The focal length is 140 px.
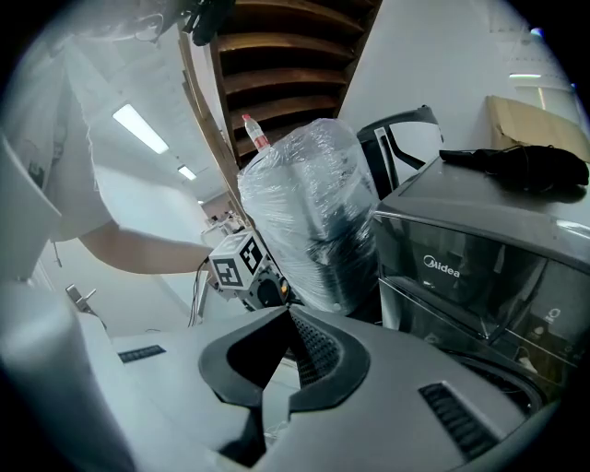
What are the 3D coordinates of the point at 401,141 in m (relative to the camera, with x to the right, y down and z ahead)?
(0.646, -0.571, 0.612)

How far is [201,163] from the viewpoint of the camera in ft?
10.64

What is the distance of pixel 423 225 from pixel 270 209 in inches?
20.64

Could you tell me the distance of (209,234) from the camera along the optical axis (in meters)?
3.16

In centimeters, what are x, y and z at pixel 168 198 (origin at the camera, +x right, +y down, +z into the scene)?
(-284.9, -87.0, 248.5)

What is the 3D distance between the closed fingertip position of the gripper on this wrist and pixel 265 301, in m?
0.19

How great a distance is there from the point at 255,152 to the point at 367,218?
3.801ft

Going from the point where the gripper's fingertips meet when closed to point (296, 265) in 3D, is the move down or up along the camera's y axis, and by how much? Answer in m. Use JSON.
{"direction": "down", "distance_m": 0.083}

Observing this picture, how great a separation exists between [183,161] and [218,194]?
304.4 cm

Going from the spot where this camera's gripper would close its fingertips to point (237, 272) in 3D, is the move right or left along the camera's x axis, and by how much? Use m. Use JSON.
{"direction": "left", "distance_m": 0.079}

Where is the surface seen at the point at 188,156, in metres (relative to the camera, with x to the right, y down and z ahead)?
(-2.404, -1.850, 2.486)

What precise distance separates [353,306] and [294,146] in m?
0.75

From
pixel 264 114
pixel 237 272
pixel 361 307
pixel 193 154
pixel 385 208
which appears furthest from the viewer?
pixel 193 154

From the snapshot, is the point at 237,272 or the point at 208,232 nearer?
the point at 237,272

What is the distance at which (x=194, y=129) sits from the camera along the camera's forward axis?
1749 mm

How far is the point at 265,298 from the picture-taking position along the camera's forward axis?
0.28 meters

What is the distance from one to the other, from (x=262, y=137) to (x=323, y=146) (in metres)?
0.32

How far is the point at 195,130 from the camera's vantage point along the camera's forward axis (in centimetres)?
180.7

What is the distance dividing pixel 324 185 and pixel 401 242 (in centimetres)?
35.0

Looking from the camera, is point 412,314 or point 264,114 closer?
point 412,314

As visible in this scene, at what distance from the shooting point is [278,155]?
41.3 centimetres

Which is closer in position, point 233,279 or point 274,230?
point 233,279

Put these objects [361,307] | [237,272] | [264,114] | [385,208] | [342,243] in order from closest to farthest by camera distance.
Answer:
[385,208] → [237,272] → [342,243] → [361,307] → [264,114]

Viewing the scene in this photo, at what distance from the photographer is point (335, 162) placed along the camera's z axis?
45.0cm

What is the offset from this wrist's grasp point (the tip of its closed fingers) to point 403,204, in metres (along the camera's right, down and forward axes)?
(0.156, -0.097, 0.051)

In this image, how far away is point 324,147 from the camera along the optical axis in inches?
16.91

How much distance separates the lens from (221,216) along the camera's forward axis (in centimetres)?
576.1
